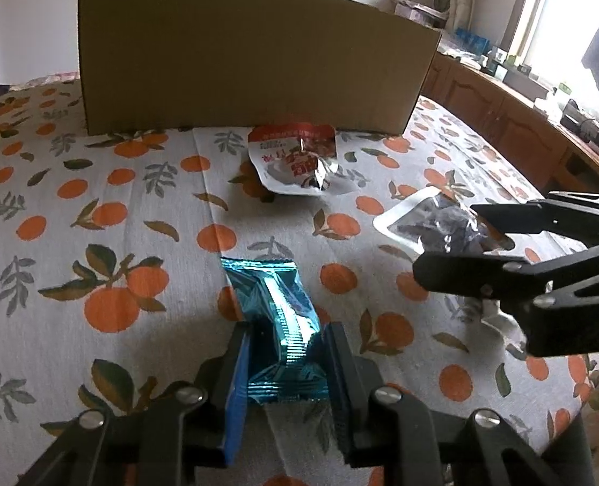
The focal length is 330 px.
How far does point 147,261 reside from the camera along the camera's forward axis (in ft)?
0.494

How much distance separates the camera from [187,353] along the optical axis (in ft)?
0.406

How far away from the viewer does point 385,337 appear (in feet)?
0.493

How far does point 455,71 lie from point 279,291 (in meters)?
1.773

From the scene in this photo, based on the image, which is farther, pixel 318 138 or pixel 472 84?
pixel 472 84

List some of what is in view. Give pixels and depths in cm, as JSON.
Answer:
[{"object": "open cardboard box", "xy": [240, 59], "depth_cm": 21.8}, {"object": "orange-print bed sheet", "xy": [26, 225], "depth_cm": 14.4}, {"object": "pouch", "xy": [428, 225], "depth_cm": 16.0}, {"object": "teal foil snack packet", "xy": [278, 322], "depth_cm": 11.3}]

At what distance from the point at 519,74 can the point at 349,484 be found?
2.018m

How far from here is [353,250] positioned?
0.188m

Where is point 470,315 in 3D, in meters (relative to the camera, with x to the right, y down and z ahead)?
(0.101, 0.042, 0.171)

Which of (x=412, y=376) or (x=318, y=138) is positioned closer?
(x=412, y=376)

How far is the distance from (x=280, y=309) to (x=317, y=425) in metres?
0.049

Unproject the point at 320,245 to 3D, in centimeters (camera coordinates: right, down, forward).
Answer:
(1.2, 0.2, 18.5)

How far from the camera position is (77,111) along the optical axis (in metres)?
0.244

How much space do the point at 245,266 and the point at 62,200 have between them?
0.133 metres

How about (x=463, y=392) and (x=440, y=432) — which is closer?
(x=440, y=432)

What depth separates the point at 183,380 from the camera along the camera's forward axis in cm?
11.5

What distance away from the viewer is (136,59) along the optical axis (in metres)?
0.188

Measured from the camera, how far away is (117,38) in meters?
0.170
